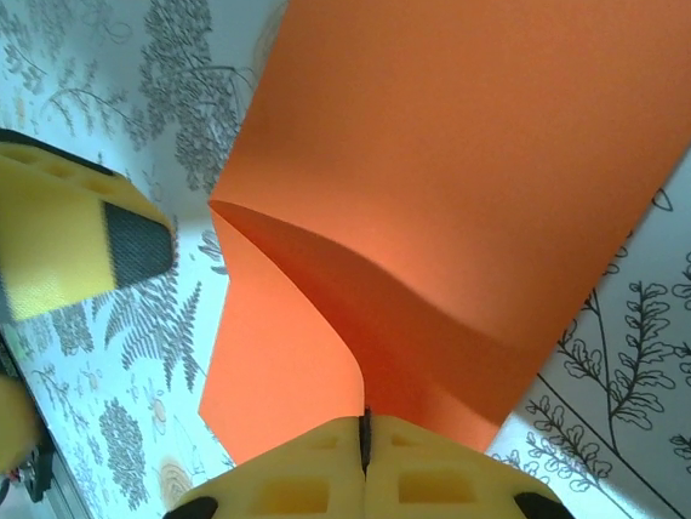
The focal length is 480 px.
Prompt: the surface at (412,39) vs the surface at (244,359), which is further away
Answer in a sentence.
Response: Depth comparison of the surface at (412,39) and the surface at (244,359): the farther is the surface at (244,359).

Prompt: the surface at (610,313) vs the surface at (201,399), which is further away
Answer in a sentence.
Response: Depth comparison of the surface at (610,313) and the surface at (201,399): the farther is the surface at (201,399).

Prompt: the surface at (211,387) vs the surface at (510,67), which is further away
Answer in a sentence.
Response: Depth comparison of the surface at (211,387) and the surface at (510,67): the farther is the surface at (211,387).

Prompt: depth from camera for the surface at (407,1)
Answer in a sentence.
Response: Looking through the camera, the surface at (407,1) is about 0.103m away.

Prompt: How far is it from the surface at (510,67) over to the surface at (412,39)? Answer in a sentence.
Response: The Euclidean distance from the surface at (510,67) to the surface at (412,39) measures 0.025m.

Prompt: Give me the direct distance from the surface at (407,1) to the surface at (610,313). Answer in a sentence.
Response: The real-world distance between the surface at (407,1) and the surface at (610,313) is approximately 0.077m.

